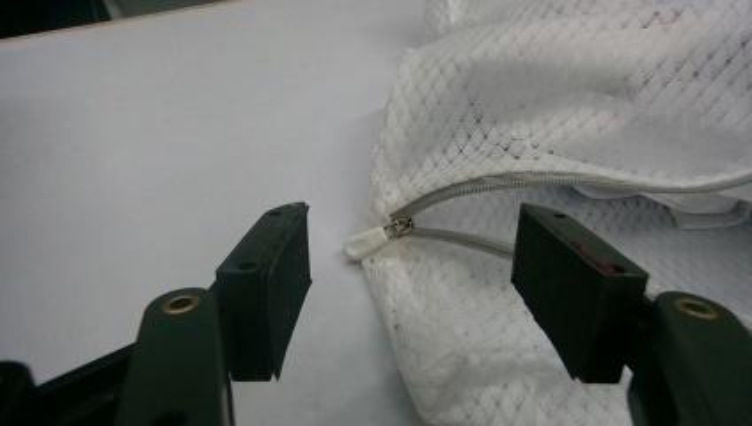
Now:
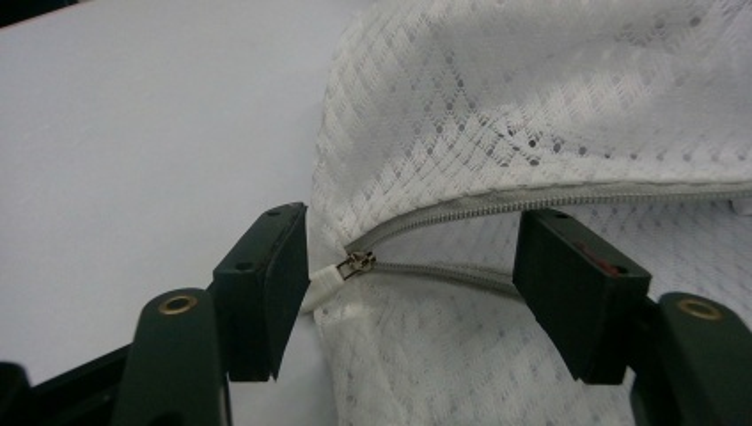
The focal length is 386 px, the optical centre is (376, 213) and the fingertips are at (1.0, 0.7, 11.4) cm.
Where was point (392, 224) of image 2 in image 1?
[431, 196]
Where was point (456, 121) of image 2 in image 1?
[482, 132]
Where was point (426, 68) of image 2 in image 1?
[465, 91]
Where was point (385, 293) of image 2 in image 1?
[418, 252]
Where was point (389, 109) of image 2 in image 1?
[435, 117]
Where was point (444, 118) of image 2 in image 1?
[473, 128]
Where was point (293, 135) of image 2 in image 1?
[342, 138]
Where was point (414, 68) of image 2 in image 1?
[457, 90]
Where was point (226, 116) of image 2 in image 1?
[284, 118]
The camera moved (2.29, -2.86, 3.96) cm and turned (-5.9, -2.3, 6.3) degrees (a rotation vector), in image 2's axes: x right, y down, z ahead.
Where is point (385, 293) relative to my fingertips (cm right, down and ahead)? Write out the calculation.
In image 1: (418, 252)
Lens distortion: small
Corrected for the turn = (418, 252) rotated by (5.9, 2.3, -6.3) degrees = (435, 207)
Parallax in y = 207 - 293 = -86 px
Pixels from centre = 207 - 213 = -6 px
Depth = (focal length * move down - pixels from centre * move ahead) / parallax = (386 * (-2.86) - (-6) * 3.96) / (-86) = (-1103.96 - (-23.76)) / (-86) = -1080.2 / (-86) = 12.6 cm
Right of the camera = (x - centre x) * depth / focal length = (385 - 376) * 12.6 / 386 = 0.3 cm
Down from the camera = (y - centre y) * depth / focal length = (293 - 213) * 12.6 / 386 = 2.6 cm
Offset = (right, down, depth) - fingertips = (0.3, 2.6, 12.6) - (1.0, 0.7, 11.4) = (-0.7, 1.9, 1.2) cm
Between the fingers? no
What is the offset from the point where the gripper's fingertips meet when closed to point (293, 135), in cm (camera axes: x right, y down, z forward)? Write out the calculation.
In image 1: (342, 138)
Lens distortion: small
Corrected for the turn = (342, 138) rotated by (5.9, 2.3, -6.3) degrees = (346, 100)
Parallax in x = 346 - 293 = 53 px
Pixels from centre = 346 - 376 = -30 px
Depth = (focal length * move right - pixels from centre * move ahead) / parallax = (386 * 2.29 - (-30) * 3.96) / 53 = (883.94 - (-118.8)) / 53 = 1002.74 / 53 = 18.9 cm
Right of the camera = (x - centre x) * depth / focal length = (293 - 376) * 18.9 / 386 = -4.1 cm
Down from the camera = (y - centre y) * depth / focal length = (135 - 213) * 18.9 / 386 = -3.8 cm
Offset = (right, down, depth) - fingertips = (-4.1, -3.8, 18.9) - (1.0, 0.7, 11.4) = (-5.1, -4.5, 7.5) cm
Between the fingers? no
